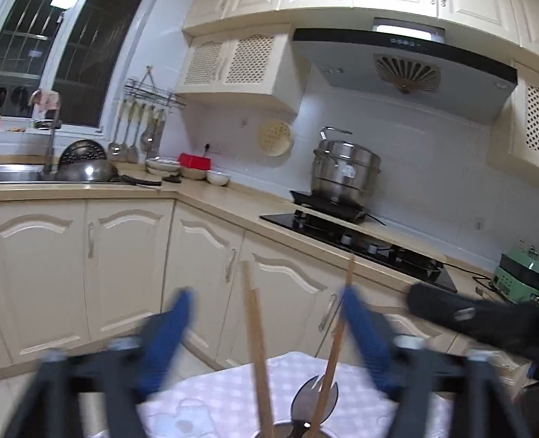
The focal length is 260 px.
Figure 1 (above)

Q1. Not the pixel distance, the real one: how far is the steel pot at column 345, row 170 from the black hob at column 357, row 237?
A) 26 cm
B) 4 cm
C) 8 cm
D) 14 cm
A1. A

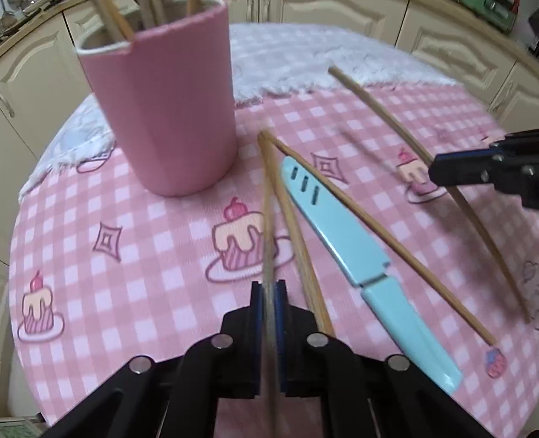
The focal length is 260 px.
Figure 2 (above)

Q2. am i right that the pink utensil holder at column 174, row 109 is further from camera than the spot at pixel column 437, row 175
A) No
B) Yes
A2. A

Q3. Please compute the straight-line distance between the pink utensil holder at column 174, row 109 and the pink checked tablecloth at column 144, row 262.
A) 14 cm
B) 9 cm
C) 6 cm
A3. B

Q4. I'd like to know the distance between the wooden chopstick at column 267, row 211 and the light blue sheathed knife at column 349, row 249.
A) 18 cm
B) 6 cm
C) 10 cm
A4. B

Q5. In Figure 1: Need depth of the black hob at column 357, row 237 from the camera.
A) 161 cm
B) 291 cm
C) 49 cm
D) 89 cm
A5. D

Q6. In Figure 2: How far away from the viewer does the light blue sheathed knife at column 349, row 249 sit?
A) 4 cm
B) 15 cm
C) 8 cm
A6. B

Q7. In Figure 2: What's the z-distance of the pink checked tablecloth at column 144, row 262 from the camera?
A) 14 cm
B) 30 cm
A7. A

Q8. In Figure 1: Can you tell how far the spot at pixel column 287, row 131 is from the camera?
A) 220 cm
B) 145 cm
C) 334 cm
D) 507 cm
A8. B

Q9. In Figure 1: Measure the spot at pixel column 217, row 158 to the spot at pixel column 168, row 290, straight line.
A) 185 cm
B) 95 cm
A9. B

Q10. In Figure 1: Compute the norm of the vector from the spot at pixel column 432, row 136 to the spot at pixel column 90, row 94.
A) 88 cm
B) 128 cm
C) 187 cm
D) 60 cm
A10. C

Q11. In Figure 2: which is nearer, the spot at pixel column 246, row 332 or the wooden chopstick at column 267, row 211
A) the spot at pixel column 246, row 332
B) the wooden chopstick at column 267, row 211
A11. A

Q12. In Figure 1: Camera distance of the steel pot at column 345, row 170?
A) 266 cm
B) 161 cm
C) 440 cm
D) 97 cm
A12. D

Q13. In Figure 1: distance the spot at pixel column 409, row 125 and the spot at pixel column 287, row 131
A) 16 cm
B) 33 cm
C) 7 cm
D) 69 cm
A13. D

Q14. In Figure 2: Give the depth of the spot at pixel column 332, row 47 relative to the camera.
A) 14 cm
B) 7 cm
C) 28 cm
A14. C

